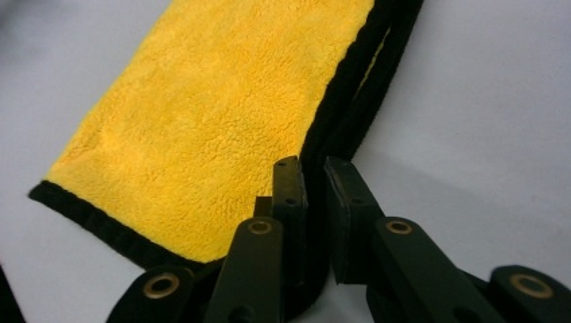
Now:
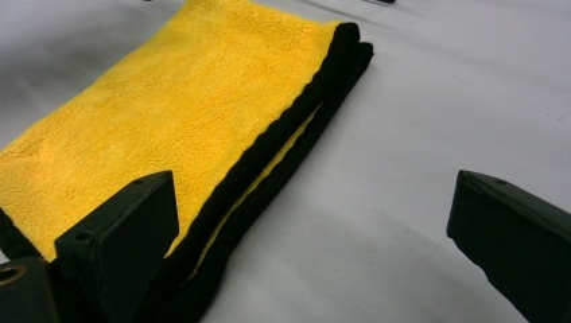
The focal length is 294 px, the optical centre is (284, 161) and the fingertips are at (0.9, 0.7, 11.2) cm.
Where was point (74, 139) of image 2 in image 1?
[133, 120]
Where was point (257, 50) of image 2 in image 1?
out of view
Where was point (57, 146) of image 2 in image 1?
[117, 132]
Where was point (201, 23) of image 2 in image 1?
out of view
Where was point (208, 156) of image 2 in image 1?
[287, 105]
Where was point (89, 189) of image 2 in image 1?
[169, 167]
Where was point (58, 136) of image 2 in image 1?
[115, 122]
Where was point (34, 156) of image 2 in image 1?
[98, 148]
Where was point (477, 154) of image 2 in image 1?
out of view
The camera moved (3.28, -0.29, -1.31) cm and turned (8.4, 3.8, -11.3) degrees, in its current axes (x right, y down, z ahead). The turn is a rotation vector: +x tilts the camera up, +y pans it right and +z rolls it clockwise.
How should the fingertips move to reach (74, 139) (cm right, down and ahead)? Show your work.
Same point in image 1: (133, 120)
Lens distortion: small
Without the rotation = (133, 120) rotated by (-8.4, -3.8, 11.3) degrees = (118, 131)
Shift in x = 118 − 74 = 44 px
Pixels from centre = 118 − 284 = -166 px
Depth = (focal length × move right − pixels from centre × move ahead) / shift = (294 × 3.28 − (-166) × (-1.31)) / 44 = (964.32 − 217.46) / 44 = 746.86 / 44 = 17.0 cm
Right of the camera ≈ -12.3 cm
Down from the camera ≈ -1.3 cm
From the fingertips = (right, down, depth) − fingertips = (-12.3, -1.3, 17.0) − (0.9, 0.7, 11.2) = (-13.2, -2.0, 5.8) cm
Is that point where the fingertips would close? no
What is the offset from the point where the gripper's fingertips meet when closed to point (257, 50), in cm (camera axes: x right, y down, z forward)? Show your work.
Same point in image 1: out of view, so can't triangulate
Depth by eye ≈ 18.0 cm
Right of the camera = (x − centre x) × depth / focal length = (257 − 284) × 18.0 / 294 = -1.7 cm
Down from the camera = (y − centre y) × depth / focal length = (50 − 161) × 18.0 / 294 = -6.8 cm
From the fingertips = (right, down, depth) − fingertips = (-1.7, -6.8, 18.0) − (0.9, 0.7, 11.2) = (-2.6, -7.5, 6.8) cm
Is that point where the fingertips would close? no
